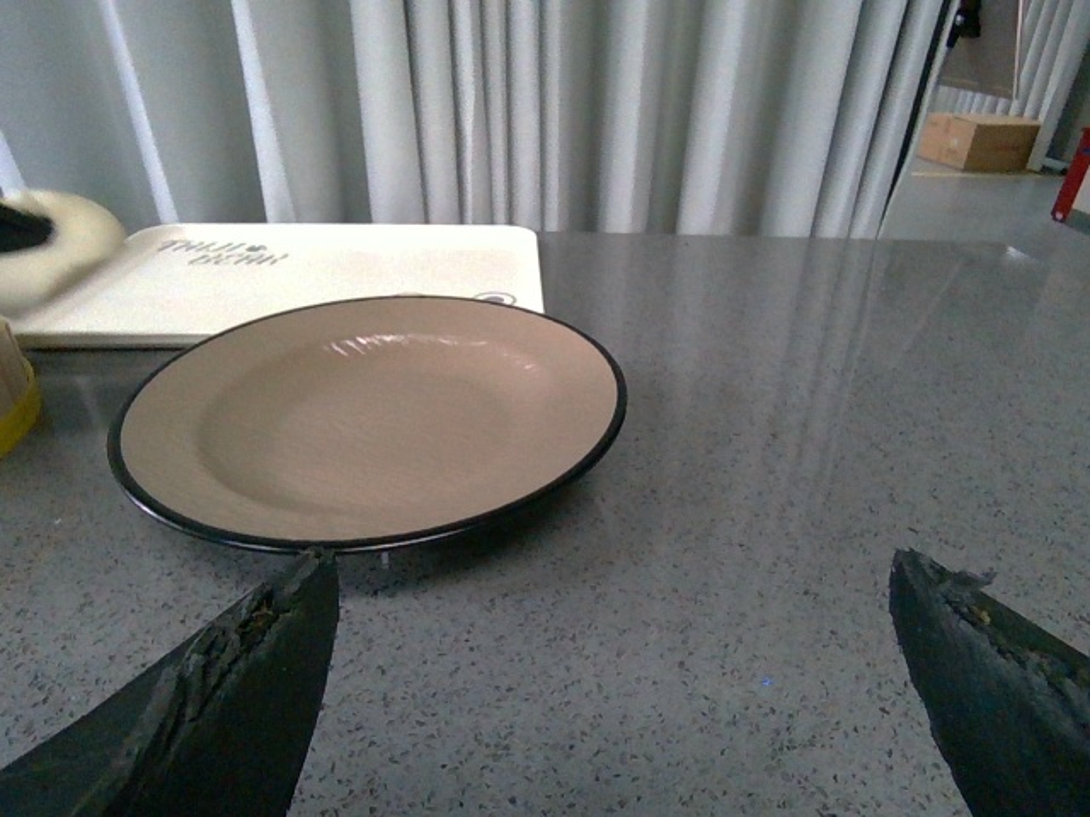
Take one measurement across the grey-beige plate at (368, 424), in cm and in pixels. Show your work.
Real span ≈ 20.9 cm
Edges: (110, 451), (625, 397)
Span in the image = √((625 − 110)² + (451 − 397)²) = 518 px
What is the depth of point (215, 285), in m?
0.561
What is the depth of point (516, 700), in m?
0.225
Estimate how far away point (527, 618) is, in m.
0.255
